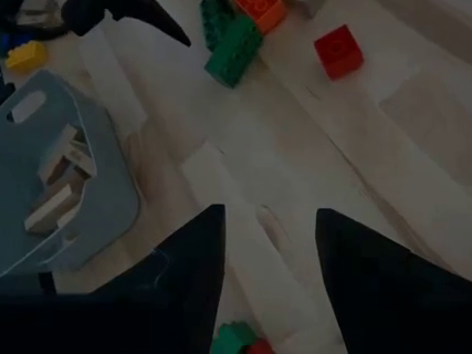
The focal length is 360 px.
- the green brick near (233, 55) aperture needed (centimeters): 4
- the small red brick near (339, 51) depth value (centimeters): 30
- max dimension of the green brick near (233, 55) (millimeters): 66
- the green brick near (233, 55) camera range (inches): 14
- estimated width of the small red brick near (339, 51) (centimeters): 3
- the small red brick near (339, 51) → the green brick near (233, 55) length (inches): 4
